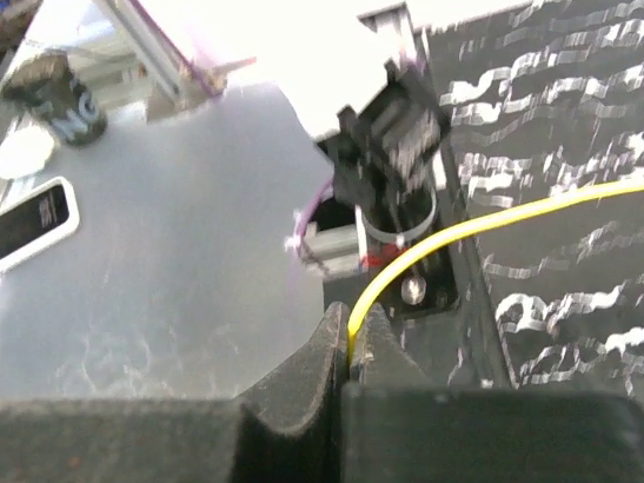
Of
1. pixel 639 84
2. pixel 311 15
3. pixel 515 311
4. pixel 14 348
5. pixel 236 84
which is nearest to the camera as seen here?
pixel 311 15

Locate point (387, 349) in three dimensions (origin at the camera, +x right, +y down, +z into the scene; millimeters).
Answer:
(13, 22, 101)

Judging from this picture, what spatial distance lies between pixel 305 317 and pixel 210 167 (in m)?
0.24

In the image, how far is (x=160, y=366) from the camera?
463 millimetres

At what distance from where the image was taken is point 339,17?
32.2 centimetres

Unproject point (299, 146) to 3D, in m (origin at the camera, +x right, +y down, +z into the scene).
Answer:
(-0.022, -0.101, 0.557)

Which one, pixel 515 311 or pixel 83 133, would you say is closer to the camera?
pixel 515 311

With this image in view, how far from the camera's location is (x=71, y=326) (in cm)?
52.8

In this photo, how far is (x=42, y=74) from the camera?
0.63 m

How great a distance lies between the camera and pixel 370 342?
0.11m

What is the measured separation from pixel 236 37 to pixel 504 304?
18.83 inches

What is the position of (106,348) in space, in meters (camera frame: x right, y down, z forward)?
(-0.198, 0.100, 0.497)

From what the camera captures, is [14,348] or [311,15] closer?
[311,15]

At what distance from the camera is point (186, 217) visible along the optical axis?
1.830ft

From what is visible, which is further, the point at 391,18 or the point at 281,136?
the point at 391,18

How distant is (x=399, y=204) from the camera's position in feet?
1.16

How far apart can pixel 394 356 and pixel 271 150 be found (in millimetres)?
492

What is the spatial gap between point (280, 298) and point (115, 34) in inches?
21.70

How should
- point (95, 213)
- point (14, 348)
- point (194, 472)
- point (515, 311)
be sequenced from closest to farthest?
point (194, 472)
point (515, 311)
point (14, 348)
point (95, 213)

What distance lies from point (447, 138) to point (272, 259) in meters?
0.20

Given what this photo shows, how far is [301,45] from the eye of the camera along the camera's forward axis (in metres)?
0.32

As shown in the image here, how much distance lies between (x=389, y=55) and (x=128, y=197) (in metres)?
0.39

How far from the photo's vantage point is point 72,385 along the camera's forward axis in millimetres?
487
